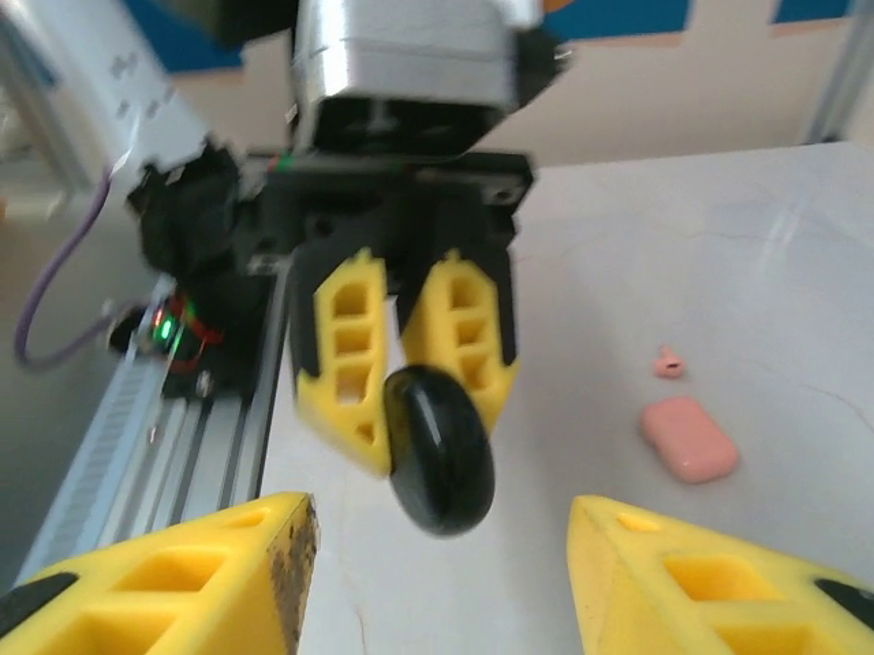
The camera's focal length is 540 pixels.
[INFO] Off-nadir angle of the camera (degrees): 48
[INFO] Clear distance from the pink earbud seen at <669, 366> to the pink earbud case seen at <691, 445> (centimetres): 3.7
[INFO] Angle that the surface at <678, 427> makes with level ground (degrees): 1
